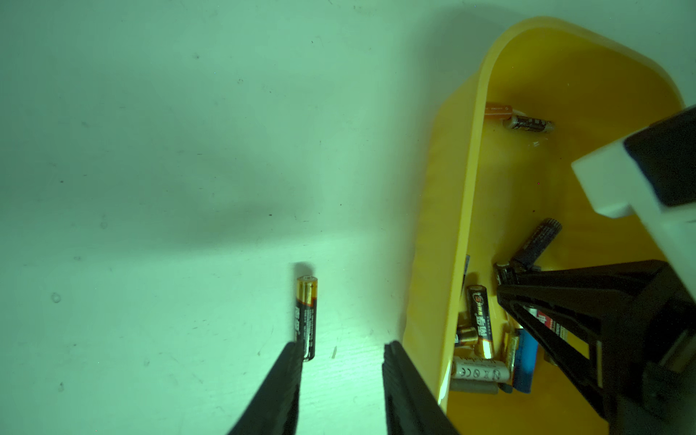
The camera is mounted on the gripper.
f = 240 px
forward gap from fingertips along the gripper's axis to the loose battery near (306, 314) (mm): 49
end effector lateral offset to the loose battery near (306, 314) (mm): left by 24
